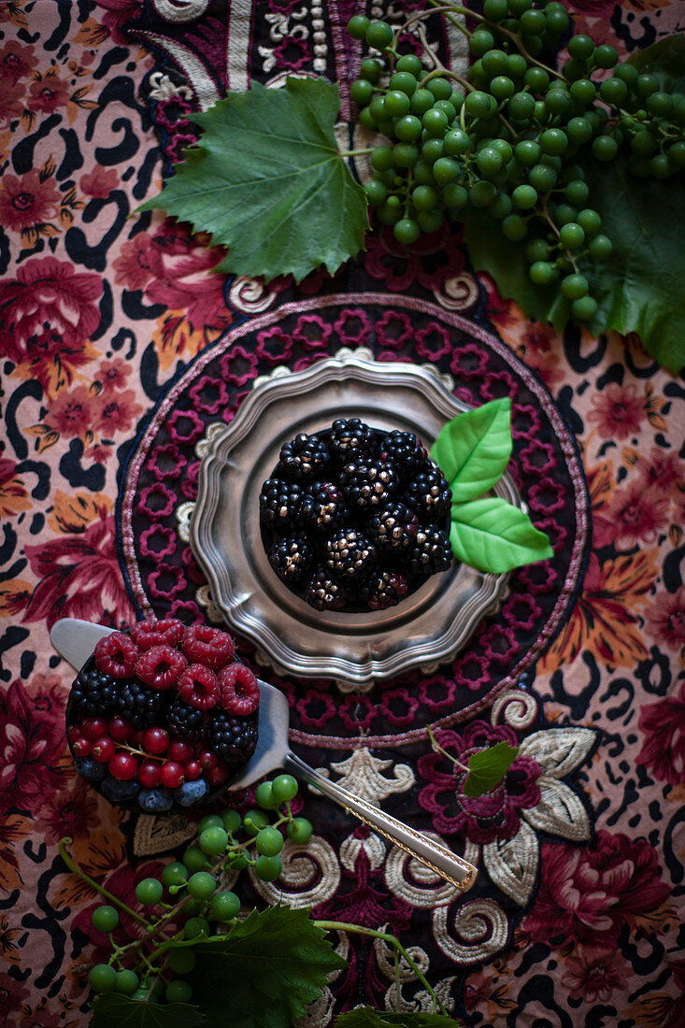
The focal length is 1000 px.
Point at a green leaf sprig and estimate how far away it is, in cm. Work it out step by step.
Location: (477, 475)
Endpoints: (466, 411), (503, 572)
Size in pixels = √((503 − 466)² + (572 − 411)²) = 165 px
Physical size ≈ 7.6 cm
Distance = focal length × physical size ÷ size in pixels = 1000 × 7.6 ÷ 165 = 46.1 cm
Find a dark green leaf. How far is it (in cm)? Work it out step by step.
Location: (271, 181)
Endpoints: (232, 94), (312, 269)
Size in pixels = √((312 − 232)² + (269 − 94)²) = 192 px
Physical size ≈ 9.1 cm
Distance = focal length × physical size ÷ size in pixels = 1000 × 9.1 ÷ 192 = 47.4 cm
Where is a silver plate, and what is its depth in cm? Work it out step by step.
Location: (246, 554)
Endpoints: (295, 372), (363, 687)
Size in pixels = √((363 − 295)² + (687 − 372)²) = 322 px
Physical size ≈ 14.8 cm
Distance = focal length × physical size ÷ size in pixels = 1000 × 14.8 ÷ 322 = 46.0 cm
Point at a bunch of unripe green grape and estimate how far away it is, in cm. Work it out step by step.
Location: (197, 895)
Endpoints: (109, 992), (296, 782)
Size in pixels = √((296 − 109)² + (992 − 782)²) = 281 px
Physical size ≈ 12.2 cm
Distance = focal length × physical size ÷ size in pixels = 1000 × 12.2 ÷ 281 = 43.4 cm
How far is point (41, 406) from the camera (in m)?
0.48
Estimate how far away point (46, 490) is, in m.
0.48
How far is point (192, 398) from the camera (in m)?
0.48
